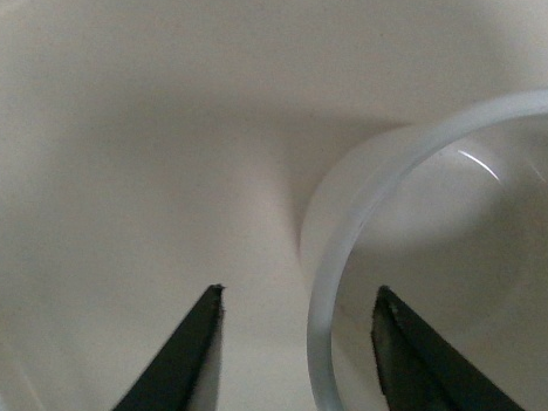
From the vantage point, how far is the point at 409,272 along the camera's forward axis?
0.173m

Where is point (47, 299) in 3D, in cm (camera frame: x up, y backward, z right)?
(-3.5, -17.0, -8.5)

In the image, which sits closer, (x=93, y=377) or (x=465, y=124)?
(x=465, y=124)

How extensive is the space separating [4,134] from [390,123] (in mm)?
140

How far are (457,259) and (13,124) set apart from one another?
0.551 feet

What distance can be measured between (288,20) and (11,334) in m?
0.155

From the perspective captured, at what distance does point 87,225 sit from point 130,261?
0.021m

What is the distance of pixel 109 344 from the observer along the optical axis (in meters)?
0.173

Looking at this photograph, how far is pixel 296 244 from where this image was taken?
173 millimetres

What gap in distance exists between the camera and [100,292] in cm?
17.1

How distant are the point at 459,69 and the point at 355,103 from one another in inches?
1.52

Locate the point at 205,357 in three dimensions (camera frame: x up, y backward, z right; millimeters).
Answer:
(-25, -77, -11)

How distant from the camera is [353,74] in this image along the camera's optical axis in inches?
6.56

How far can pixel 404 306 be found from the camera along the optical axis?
94 mm

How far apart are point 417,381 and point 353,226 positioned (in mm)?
29

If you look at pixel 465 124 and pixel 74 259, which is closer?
pixel 465 124

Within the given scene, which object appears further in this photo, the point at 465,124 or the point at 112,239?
the point at 112,239

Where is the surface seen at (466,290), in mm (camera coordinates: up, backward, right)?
(-31, -174, 70)

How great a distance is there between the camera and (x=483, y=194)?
0.559 ft

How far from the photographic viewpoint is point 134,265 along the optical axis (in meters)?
0.171

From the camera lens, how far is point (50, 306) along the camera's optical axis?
171 mm
